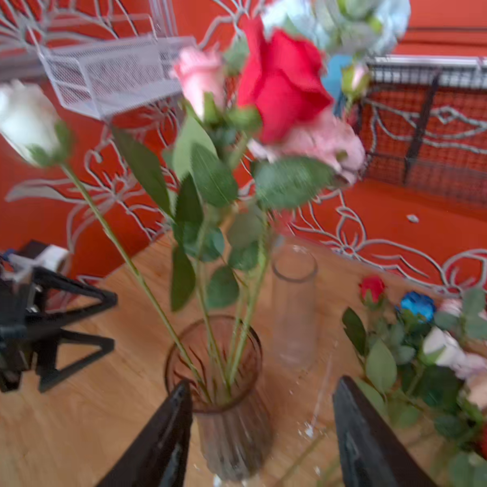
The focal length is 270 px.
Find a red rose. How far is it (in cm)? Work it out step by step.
Pixel: (281, 85)
Edge pixels: (237, 96), (317, 49)
Span in pixels = sqrt((317 - 237)^2 + (96 - 49)^2) = 93 px
Physical span: about 5.0 cm
Depth = focal length * physical span / span in pixels = 270 * 5.0 / 93 = 14.5 cm
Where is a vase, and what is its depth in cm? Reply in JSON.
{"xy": [294, 264], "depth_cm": 39.4}
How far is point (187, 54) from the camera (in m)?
0.24
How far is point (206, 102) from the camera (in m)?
0.25
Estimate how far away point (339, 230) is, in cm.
68.3
